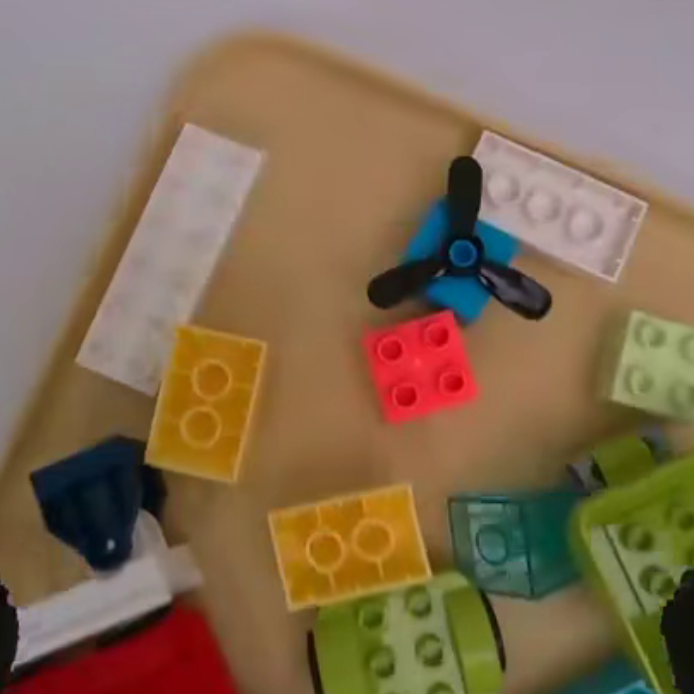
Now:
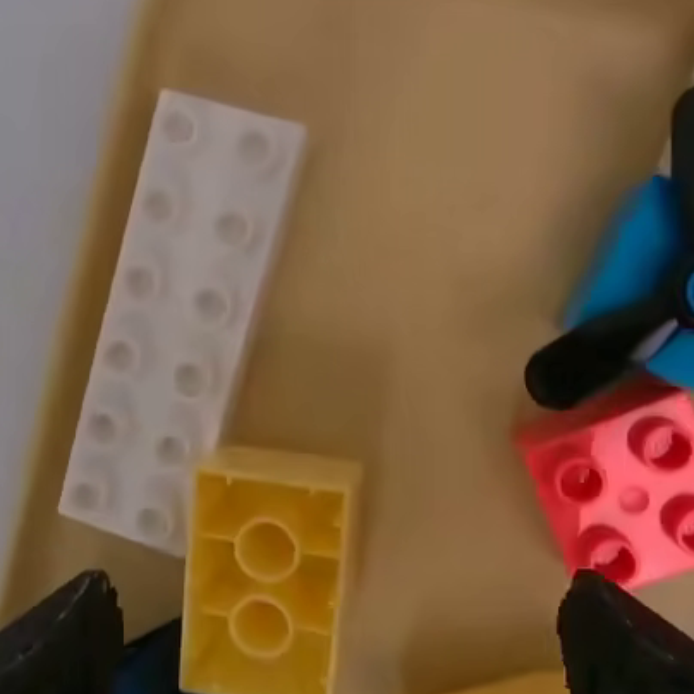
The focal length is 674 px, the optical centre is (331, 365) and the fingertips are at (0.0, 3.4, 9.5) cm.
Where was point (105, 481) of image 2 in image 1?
[111, 340]
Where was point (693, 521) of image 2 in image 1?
[448, 376]
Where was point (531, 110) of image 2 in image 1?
[386, 164]
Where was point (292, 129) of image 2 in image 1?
[258, 154]
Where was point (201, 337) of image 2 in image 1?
[188, 257]
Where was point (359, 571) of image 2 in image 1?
[262, 419]
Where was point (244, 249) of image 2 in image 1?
[222, 212]
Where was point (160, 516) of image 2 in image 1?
[143, 363]
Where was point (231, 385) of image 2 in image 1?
[201, 287]
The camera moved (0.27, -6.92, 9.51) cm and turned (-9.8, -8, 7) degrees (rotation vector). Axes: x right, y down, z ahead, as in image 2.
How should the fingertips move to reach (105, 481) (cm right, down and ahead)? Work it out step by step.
Same point in image 1: (111, 340)
Lens distortion: small
Corrected for the turn = (111, 340) rotated by (9.8, 8, -7) degrees = (200, 247)
Parallax in y = 247 − 481 = -234 px
Pixels from centre = 247 − 365 = -118 px
Depth = (focal length × move down − pixels from centre × move ahead) / parallax = (674 × (-6.92) − (-118) × 9.51) / (-234) = (-4664.08 − (-1122.18)) / (-234) = -3541.9 / (-234) = 15.1 cm
Right of the camera = (x − centre x) × depth / focal length = (105 − 331) × 15.1 / 674 = -5.1 cm
Down from the camera = (y − centre y) × depth / focal length = (481 − 365) × 15.1 / 674 = 2.6 cm
Offset = (right, down, depth) − fingertips = (-5.1, 2.6, 15.1) − (0.0, 3.4, 9.5) = (-5.1, -0.8, 5.6) cm
Is that point where the fingertips would close? no
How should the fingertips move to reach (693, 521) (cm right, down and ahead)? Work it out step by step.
Same point in image 1: (448, 376)
Lens distortion: small
Corrected for the turn = (448, 376) rotated by (9.8, 8, -7) degrees = (544, 237)
Parallax in y = 237 − 521 = -284 px
Pixels from centre = 237 − 365 = -128 px
Depth = (focal length × move down − pixels from centre × move ahead) / parallax = (674 × (-6.92) − (-128) × 9.51) / (-284) = (-4664.08 − (-1217.28)) / (-284) = -3446.8 / (-284) = 12.1 cm
Right of the camera = (x − centre x) × depth / focal length = (693 − 331) × 12.1 / 674 = 6.5 cm
Down from the camera = (y − centre y) × depth / focal length = (521 − 365) × 12.1 / 674 = 2.8 cm
Offset = (right, down, depth) − fingertips = (6.5, 2.8, 12.1) − (0.0, 3.4, 9.5) = (6.5, -0.6, 2.6) cm
Is that point where the fingertips would close? no
